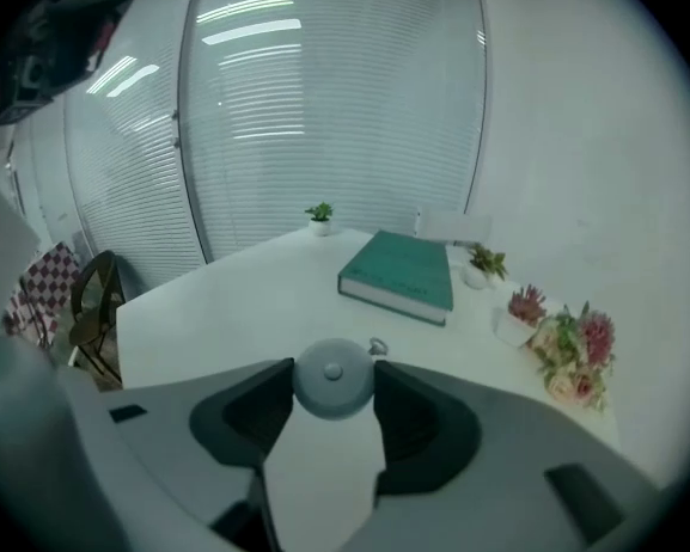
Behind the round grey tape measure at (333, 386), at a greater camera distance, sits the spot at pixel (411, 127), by 15.0 in.
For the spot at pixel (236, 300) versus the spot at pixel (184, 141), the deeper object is the spot at pixel (184, 141).
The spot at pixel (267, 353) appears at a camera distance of 7.5 in.
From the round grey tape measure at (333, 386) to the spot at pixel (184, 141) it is 32.7 in.
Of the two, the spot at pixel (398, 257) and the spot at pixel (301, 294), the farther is the spot at pixel (398, 257).
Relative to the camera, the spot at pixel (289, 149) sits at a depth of 19.5 in.
